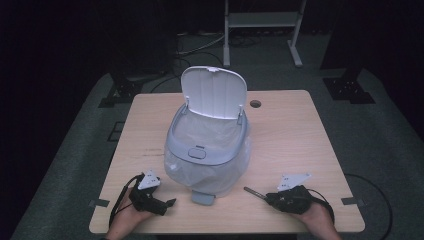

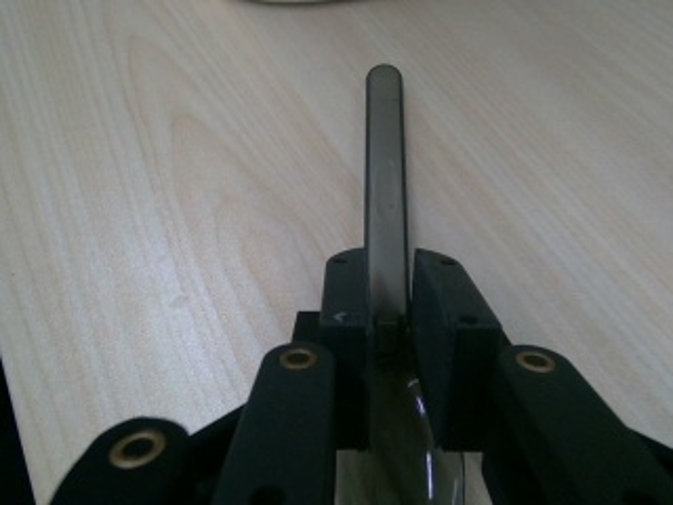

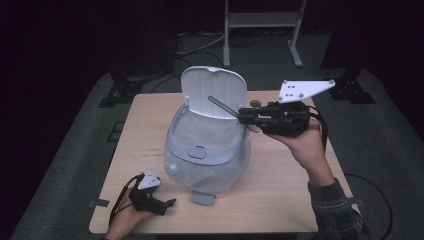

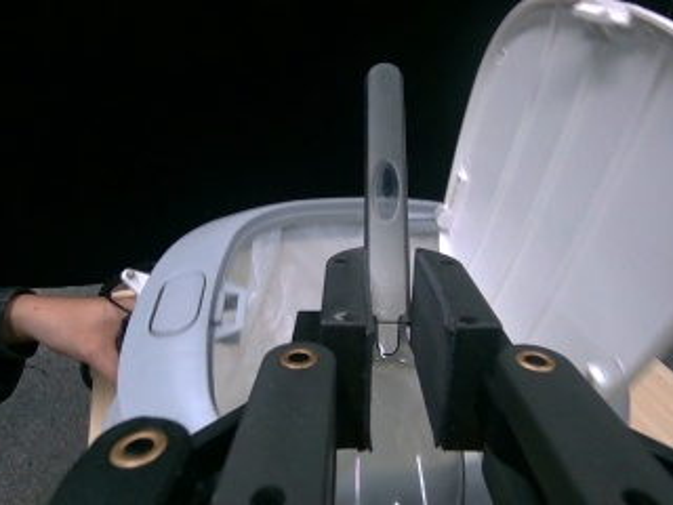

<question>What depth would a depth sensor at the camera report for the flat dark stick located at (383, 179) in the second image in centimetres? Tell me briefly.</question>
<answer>Depth: 11.8 cm.</answer>
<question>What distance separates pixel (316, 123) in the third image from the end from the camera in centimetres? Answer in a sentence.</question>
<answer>I'd say 14.2 cm.</answer>
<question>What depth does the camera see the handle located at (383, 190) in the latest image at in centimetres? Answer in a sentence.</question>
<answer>It's about 11.1 cm away.</answer>
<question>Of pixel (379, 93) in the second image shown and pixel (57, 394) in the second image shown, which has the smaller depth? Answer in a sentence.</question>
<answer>Pixel (57, 394) in the second image shown is closer.</answer>
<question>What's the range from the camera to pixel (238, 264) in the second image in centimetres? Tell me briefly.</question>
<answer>12.4 cm.</answer>
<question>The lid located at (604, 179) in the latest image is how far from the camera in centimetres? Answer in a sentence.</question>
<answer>I'd estimate 15.0 cm.</answer>
